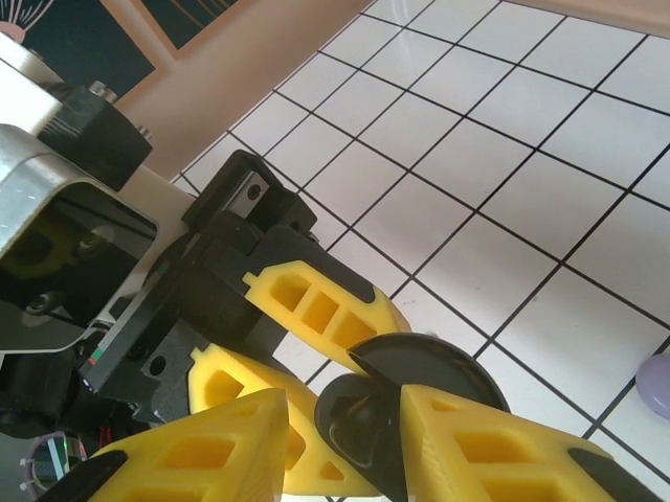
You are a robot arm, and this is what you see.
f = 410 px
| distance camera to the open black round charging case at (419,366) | 102 millimeters. |
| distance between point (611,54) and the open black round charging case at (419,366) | 549 millimeters. |
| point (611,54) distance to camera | 478 millimeters. |
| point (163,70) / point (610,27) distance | 602 millimeters. |
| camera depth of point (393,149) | 524 millimeters. |
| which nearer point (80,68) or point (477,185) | Point (477,185). |
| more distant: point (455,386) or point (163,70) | Point (163,70). |
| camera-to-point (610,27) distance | 497 millimeters. |
